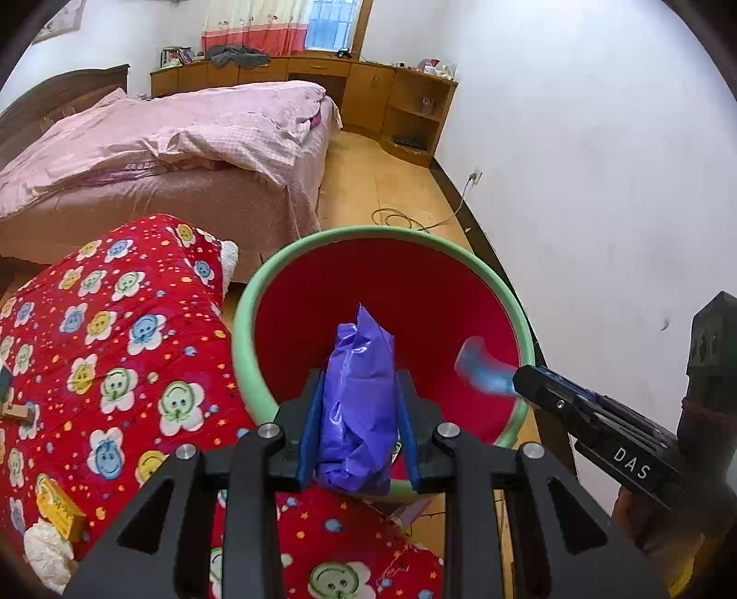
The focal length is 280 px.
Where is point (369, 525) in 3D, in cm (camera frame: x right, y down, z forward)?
(0.2, 12.6, 12.6)

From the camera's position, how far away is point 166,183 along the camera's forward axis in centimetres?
56.0

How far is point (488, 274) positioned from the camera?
0.860ft

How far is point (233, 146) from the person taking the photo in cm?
53.8

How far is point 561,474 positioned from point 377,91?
9.499ft

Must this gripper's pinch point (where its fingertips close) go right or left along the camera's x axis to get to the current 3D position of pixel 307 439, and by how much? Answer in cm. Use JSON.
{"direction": "left", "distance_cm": 1.7}

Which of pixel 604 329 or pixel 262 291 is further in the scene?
pixel 604 329

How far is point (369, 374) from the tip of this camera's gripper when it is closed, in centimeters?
2.5

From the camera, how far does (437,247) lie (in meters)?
0.28

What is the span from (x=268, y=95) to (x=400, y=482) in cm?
160.5

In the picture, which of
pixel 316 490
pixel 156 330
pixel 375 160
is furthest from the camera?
pixel 375 160

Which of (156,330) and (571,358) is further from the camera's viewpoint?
(571,358)

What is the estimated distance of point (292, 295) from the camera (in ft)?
0.81

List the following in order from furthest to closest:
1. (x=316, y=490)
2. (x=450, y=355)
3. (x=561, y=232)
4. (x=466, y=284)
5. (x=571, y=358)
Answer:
(x=561, y=232)
(x=571, y=358)
(x=450, y=355)
(x=466, y=284)
(x=316, y=490)

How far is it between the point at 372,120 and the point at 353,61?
2.181ft

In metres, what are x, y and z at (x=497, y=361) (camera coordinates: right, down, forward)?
(0.128, 0.054, 0.249)

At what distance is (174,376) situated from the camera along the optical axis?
0.16 m

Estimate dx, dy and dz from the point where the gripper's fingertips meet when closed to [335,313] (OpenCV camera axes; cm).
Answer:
(-3.4, -2.5, 19.3)

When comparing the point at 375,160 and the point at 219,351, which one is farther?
the point at 375,160

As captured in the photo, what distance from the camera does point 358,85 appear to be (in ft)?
6.93

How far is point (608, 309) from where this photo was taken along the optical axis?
0.60m

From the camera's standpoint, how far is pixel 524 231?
1015 mm

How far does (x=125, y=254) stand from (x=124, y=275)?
0.128 ft

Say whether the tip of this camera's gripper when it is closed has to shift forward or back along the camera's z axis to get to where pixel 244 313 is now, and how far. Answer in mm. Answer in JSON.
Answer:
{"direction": "forward", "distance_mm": 44}

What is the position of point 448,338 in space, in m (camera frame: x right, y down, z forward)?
(0.099, 0.040, 0.325)

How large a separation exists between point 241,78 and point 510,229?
2825 mm

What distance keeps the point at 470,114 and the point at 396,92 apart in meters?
0.89
